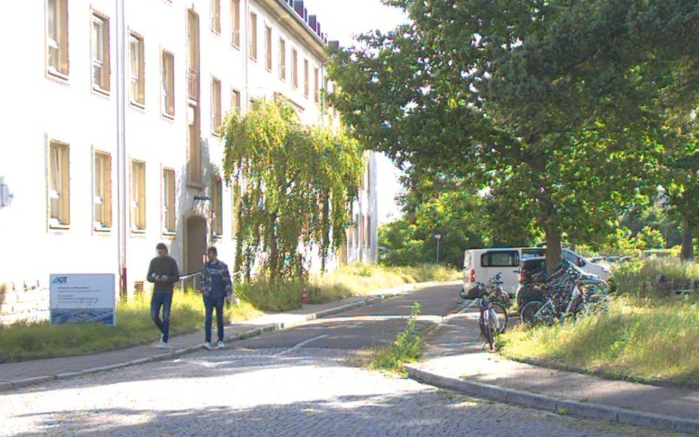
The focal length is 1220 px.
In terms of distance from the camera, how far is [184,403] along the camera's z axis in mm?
13323

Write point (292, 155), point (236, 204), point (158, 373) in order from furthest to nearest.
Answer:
point (236, 204)
point (292, 155)
point (158, 373)

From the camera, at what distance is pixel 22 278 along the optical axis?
89.3ft

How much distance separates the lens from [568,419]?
1185cm

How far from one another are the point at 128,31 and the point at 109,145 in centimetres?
357

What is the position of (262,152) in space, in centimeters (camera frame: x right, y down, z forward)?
(-299, -219, 4251)

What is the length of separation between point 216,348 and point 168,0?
18.7 meters

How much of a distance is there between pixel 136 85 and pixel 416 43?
855cm

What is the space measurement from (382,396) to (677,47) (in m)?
5.36

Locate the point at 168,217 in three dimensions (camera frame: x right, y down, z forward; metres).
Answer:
(-5.72, -0.01, 38.77)

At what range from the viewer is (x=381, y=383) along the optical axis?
15564 millimetres

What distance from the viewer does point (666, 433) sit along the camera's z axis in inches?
428

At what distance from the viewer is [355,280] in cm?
6115

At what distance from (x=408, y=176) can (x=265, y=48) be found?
75.0ft

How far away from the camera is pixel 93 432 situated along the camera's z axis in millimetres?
11005

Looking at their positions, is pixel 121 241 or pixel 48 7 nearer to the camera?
pixel 48 7

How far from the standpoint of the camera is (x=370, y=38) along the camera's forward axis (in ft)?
107

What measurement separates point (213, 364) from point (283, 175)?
24532 millimetres

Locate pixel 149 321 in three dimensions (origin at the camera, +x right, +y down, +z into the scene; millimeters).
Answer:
(-4154, 2054, 25499)

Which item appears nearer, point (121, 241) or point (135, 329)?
point (135, 329)

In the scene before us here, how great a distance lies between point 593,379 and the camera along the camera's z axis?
578 inches

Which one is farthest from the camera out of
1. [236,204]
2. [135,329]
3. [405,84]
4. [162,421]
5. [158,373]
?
[236,204]

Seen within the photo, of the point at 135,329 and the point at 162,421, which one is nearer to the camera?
the point at 162,421
